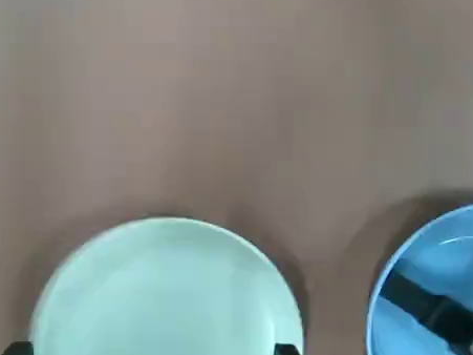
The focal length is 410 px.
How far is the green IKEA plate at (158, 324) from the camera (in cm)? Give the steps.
Actual span ≈ 20.8 cm
Edges: (31, 340), (302, 340)
Apparent span = 302 − 31 = 271 px
Distance from the camera = focal length × actual span / apparent span = 410 × 20.8 / 271 = 31.5 cm
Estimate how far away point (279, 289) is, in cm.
31.5
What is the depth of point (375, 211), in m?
0.332
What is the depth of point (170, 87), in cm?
31.4
